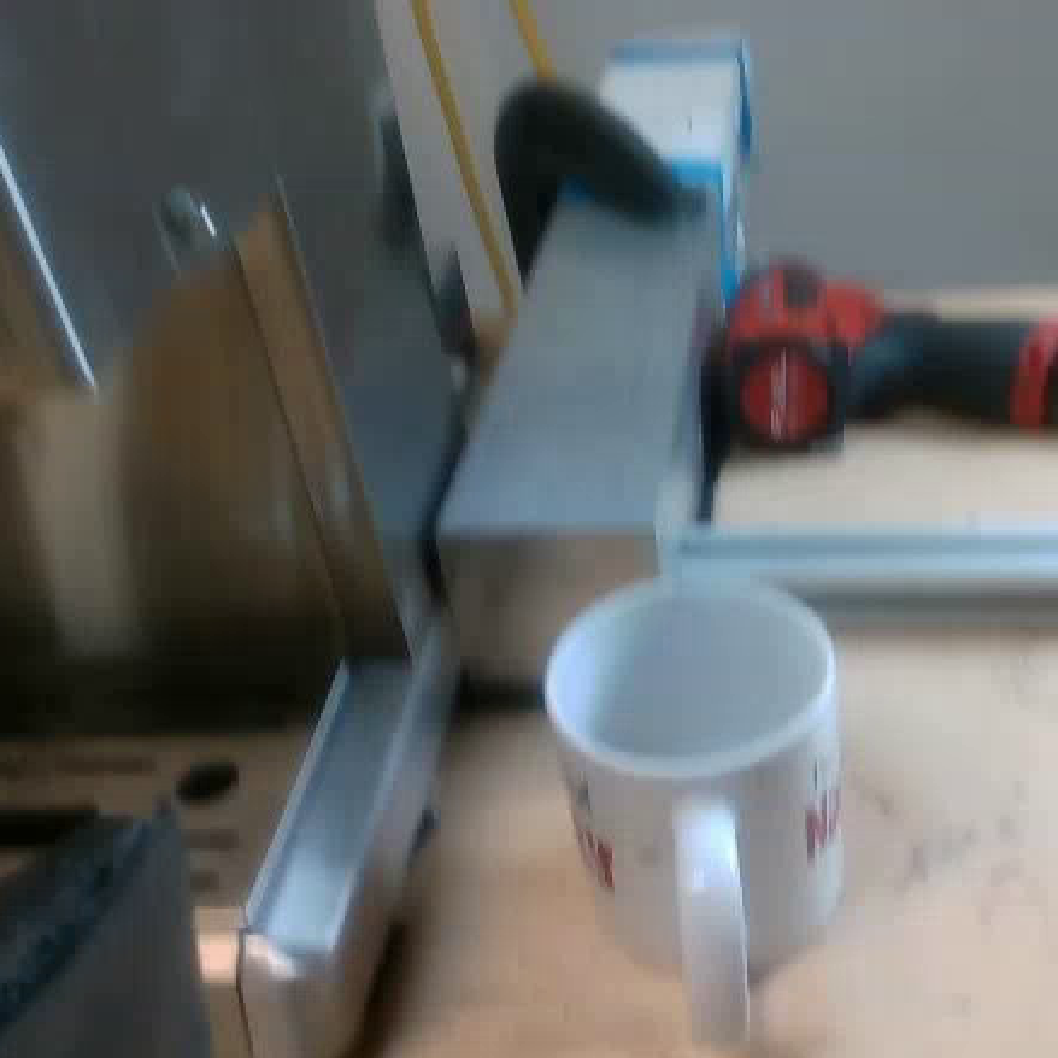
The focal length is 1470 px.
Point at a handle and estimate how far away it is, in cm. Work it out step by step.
Pixel: (712, 914)
Opposite edges: (701, 797), (722, 1045)
Span in pixels = sqrt((722 - 701)**2 + (1045 - 797)**2) = 249 px
Real span ~ 6.5 cm
Depth = focal length * real span / span in pixels = 1470 * 6.5 / 249 = 38.4 cm
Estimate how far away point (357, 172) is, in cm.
46.0
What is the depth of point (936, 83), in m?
1.212
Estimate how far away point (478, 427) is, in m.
0.554
